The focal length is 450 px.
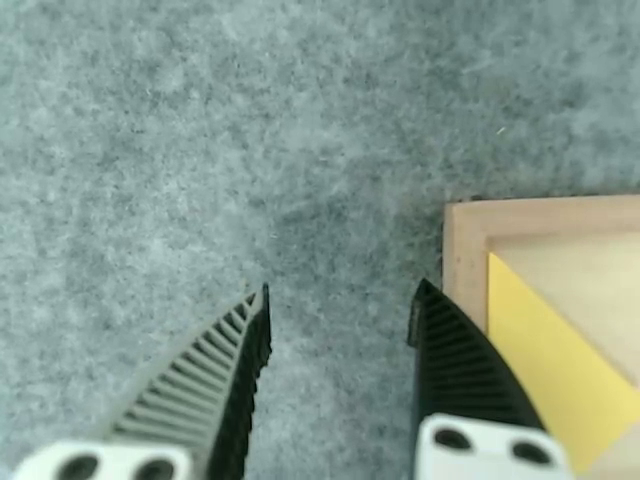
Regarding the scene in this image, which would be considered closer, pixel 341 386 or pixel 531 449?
pixel 531 449

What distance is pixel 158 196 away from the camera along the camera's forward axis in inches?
5.01

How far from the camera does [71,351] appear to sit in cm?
13.4

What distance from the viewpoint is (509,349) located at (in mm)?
127

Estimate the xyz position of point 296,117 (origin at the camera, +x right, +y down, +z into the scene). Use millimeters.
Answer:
(-6, -34, 126)

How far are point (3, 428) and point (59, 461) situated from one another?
0.296ft

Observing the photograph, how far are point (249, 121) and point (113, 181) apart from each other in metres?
0.041

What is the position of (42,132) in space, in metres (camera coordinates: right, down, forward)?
(-0.075, -0.029, 0.124)

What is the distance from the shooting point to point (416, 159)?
0.424ft

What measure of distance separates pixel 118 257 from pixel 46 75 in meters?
0.052

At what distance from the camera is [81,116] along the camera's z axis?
12.3cm

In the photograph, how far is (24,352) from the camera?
134 millimetres

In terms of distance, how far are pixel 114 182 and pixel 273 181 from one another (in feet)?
0.144

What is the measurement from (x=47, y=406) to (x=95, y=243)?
0.174 feet

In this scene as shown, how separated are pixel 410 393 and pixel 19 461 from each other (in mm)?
122

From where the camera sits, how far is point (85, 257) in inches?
5.10

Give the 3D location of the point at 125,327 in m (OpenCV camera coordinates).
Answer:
(-0.057, 0.026, 0.133)

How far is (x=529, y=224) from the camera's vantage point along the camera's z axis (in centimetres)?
12.3

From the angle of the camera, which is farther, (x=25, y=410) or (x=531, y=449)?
(x=25, y=410)

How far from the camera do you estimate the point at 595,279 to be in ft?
0.421
